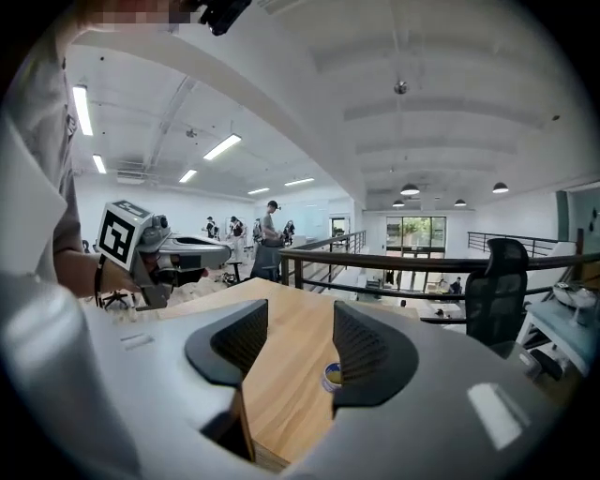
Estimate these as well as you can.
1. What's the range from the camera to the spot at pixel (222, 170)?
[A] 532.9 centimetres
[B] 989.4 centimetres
[A]
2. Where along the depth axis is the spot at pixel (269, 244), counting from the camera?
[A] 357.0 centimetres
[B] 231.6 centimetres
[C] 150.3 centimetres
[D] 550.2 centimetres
[B]
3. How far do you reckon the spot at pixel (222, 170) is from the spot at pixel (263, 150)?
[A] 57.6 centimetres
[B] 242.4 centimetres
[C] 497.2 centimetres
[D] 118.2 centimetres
[B]
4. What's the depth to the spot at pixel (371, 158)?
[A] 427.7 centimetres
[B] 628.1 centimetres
[A]
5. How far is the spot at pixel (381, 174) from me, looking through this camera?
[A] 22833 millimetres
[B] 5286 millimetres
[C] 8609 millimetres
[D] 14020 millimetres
[B]
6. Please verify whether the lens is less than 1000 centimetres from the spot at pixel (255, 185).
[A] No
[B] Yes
[B]
